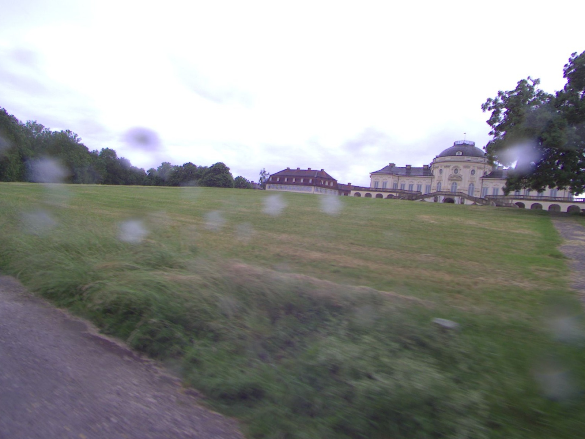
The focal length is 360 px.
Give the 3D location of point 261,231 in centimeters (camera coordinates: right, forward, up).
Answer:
(-112, 1315, -41)

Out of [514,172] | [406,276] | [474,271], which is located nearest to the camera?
[406,276]

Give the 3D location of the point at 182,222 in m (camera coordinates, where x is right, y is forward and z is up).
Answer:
(-4.42, 14.57, -0.14)

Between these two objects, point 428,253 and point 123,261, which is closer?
point 123,261

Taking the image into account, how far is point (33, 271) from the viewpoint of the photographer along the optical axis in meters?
6.78

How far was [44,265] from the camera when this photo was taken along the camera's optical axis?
6.65 m

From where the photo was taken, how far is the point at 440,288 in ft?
21.6

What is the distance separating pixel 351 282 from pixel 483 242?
9.01 m

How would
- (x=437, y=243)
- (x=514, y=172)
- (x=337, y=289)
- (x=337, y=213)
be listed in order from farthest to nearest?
(x=514, y=172), (x=337, y=213), (x=437, y=243), (x=337, y=289)

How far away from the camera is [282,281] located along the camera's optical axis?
16.1 feet

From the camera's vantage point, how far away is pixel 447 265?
8.85 meters

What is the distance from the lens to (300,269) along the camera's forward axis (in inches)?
291

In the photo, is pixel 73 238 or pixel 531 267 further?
pixel 531 267

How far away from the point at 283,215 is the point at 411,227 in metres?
6.38

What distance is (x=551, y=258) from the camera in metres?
10.7

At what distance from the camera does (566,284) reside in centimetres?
764

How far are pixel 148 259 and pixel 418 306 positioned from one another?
4316 millimetres

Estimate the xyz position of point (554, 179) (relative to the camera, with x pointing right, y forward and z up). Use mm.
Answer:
(21807, 29967, 3158)

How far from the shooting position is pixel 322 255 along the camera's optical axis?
932cm

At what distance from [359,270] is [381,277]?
2.13 ft

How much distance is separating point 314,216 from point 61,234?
13.3m

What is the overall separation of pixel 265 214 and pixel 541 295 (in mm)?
14022

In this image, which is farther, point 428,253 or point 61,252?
point 428,253
